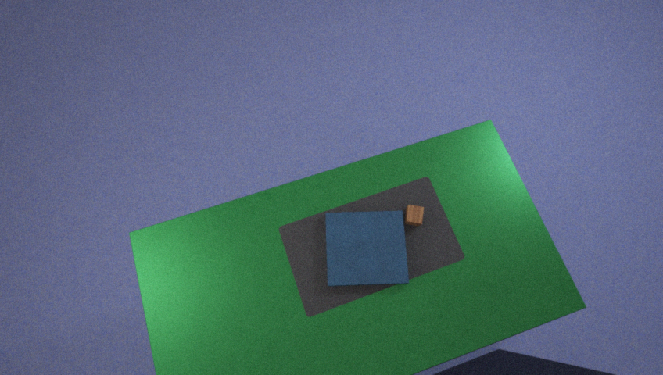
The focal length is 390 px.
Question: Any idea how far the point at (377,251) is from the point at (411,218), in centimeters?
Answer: Around 13 cm.

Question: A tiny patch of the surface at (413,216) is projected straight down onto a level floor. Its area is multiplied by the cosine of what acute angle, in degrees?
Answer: Around 0°.

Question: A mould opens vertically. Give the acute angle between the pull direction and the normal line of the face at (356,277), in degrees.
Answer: Around 0°.

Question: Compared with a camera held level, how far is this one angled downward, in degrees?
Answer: Around 72°.

